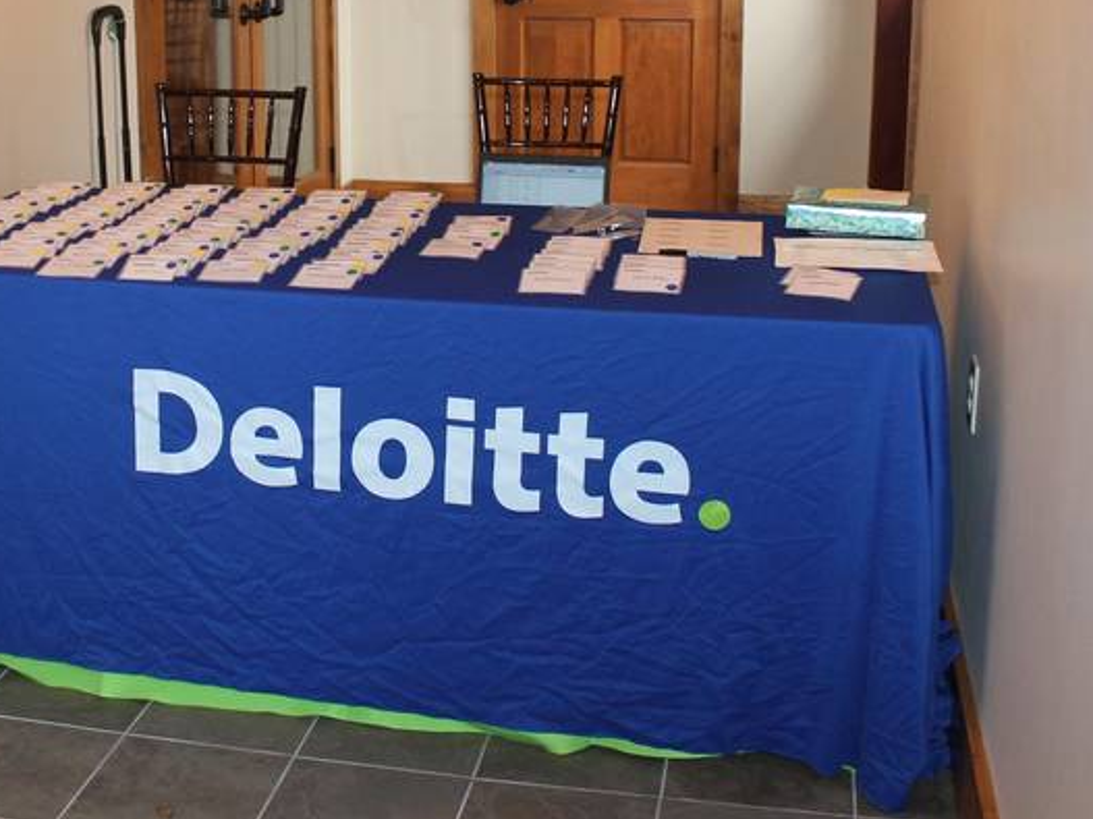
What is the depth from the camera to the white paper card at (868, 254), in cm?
305.9
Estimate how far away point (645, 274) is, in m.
2.994
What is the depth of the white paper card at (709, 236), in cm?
329.1
